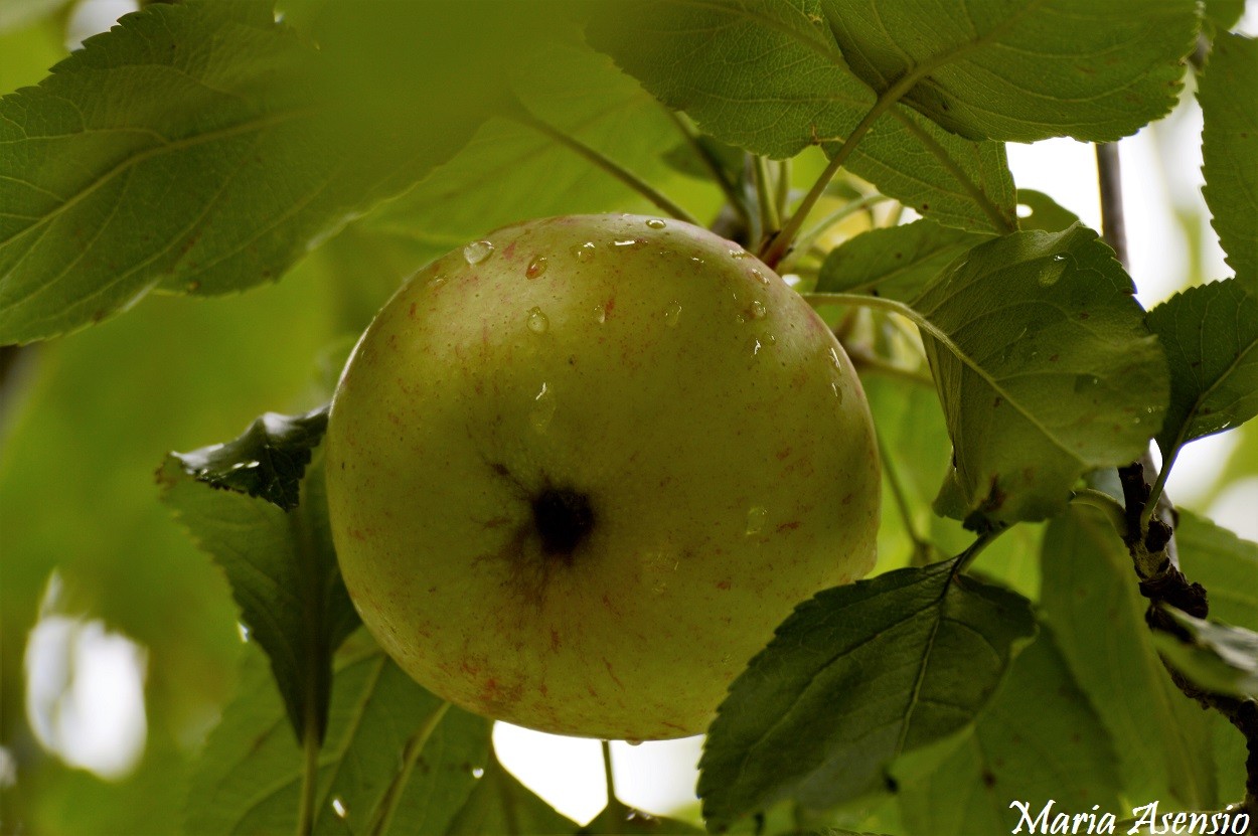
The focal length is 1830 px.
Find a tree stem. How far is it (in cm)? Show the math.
Position in the image: (604, 164)
Opposite edges: (511, 109), (699, 224)
Size in pixels = √((699 − 511)² + (224 − 109)²) = 220 px
Actual size ≈ 3.5 cm
Distance from the camera = focal length × actual size ÷ size in pixels = 1830 × 3.5 ÷ 220 = 29.1 cm
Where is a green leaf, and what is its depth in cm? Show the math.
Position in the image: (856, 686)
Opposite edges: (698, 790), (1007, 591)
Size in pixels = √((1007 − 698)² + (790 − 591)²) = 368 px
Actual size ≈ 4.5 cm
Distance from the camera = focal length × actual size ÷ size in pixels = 1830 × 4.5 ÷ 368 = 22.4 cm
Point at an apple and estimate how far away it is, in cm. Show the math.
Position in the image: (595, 472)
Opposite edges: (338, 554), (859, 388)
Size in pixels = √((859 − 338)² + (554 − 388)²) = 547 px
Actual size ≈ 6.9 cm
Distance from the camera = focal length × actual size ÷ size in pixels = 1830 × 6.9 ÷ 547 = 23.1 cm
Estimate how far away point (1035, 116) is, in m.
0.234
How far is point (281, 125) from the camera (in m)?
0.270
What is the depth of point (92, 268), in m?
0.268
